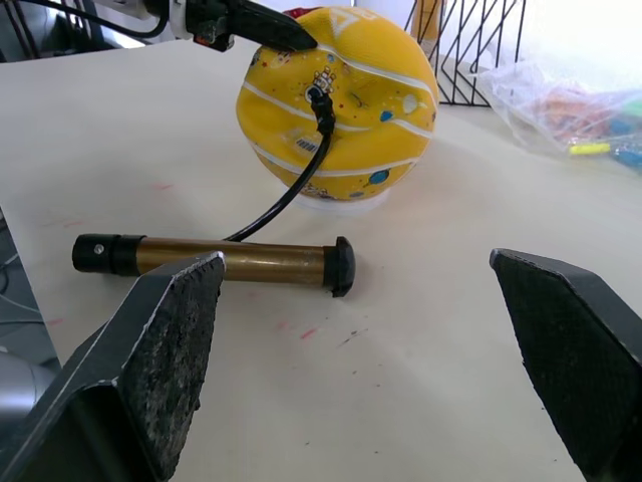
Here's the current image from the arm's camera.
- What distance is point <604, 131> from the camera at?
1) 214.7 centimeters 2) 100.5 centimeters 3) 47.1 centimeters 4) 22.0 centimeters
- 3
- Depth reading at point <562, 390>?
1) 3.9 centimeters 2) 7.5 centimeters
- 2
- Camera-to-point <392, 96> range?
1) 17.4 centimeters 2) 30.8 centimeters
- 2
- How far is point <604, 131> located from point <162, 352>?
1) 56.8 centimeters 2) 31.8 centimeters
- 1
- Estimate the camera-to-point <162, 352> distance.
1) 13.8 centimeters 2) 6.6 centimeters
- 2
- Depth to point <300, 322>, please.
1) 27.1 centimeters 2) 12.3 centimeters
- 1
